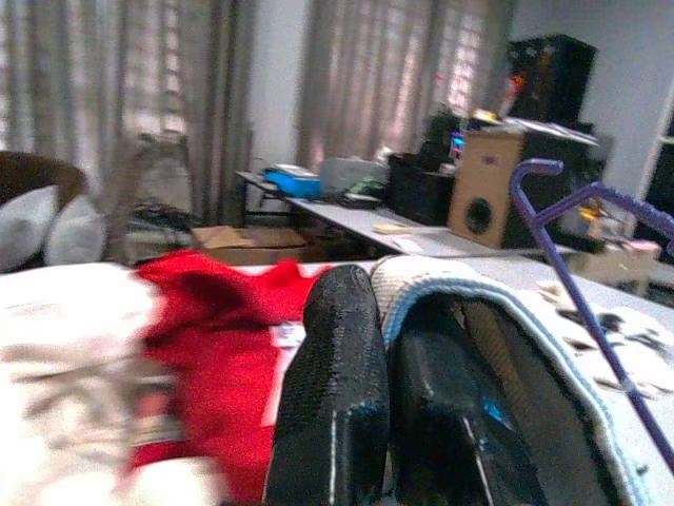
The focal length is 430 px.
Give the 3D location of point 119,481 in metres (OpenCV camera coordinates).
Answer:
(-0.119, 0.120, 0.230)

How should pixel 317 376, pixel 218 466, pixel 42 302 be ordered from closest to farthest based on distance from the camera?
pixel 317 376, pixel 218 466, pixel 42 302

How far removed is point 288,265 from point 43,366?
0.433 m

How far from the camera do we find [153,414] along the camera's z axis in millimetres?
269

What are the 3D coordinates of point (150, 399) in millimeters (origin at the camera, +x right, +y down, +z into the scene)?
(-124, 92, 277)

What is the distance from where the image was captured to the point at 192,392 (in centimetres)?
25.4

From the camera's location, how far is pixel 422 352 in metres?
0.066

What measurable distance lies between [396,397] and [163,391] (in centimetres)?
25.3

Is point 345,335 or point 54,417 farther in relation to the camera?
point 54,417

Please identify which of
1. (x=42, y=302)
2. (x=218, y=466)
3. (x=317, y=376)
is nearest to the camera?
(x=317, y=376)

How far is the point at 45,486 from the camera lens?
227 mm

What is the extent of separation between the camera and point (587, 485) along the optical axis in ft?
0.220

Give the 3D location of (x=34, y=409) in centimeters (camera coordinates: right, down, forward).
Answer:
(-17.8, 8.8, 24.8)

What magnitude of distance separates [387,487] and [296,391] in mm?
20

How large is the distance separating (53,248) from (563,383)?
142.2cm

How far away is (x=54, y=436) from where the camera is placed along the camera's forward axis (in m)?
0.248

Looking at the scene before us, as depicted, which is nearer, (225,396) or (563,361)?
(563,361)

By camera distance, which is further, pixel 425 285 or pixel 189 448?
pixel 189 448

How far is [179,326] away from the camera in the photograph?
29.0cm

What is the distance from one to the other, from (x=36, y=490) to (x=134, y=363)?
0.263ft

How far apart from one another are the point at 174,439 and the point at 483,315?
23.0cm

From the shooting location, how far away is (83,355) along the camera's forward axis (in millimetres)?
267

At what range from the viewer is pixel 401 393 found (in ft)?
0.209
